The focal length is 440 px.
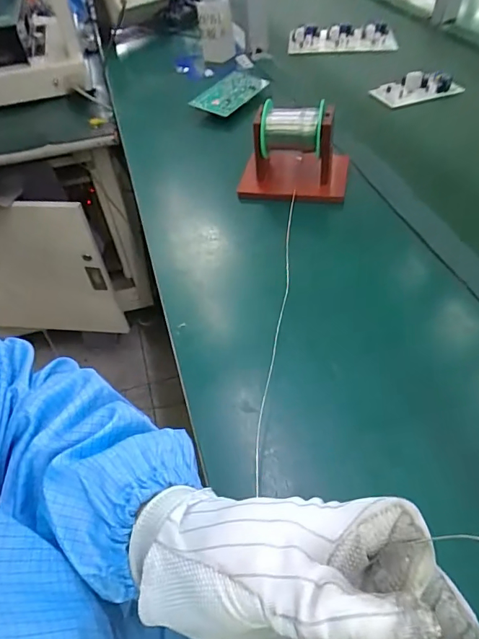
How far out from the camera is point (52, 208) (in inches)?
36.09

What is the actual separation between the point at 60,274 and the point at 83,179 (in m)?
0.326

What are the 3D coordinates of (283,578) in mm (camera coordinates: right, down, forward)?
(17, 99, 168)

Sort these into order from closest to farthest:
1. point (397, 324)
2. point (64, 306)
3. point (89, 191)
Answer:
point (397, 324) < point (64, 306) < point (89, 191)

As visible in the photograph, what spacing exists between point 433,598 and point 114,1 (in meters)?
1.255

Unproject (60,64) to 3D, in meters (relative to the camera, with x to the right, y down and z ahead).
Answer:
(-0.399, -0.570, 0.988)

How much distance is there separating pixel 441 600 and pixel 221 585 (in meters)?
0.092

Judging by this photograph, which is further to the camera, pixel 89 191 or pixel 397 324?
pixel 89 191

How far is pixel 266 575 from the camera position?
171 mm

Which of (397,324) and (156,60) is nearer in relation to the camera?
(397,324)

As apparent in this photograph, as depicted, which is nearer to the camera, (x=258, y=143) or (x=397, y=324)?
(x=258, y=143)

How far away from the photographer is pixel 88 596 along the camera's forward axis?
22.8cm

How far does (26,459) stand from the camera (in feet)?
0.857

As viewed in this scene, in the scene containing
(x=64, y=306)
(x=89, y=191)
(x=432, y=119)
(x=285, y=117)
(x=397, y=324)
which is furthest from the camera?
(x=89, y=191)

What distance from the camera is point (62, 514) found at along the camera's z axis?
0.775ft

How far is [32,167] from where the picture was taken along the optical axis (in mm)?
904

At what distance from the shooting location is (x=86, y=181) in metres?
1.234

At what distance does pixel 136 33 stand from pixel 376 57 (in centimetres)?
62.5

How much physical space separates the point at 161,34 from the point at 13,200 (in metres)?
0.594

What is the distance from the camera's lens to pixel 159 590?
0.195 metres

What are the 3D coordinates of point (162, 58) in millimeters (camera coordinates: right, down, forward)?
(-174, -592, 1004)

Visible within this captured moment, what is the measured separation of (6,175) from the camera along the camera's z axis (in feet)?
2.919

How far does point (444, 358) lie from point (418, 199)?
23.7 centimetres
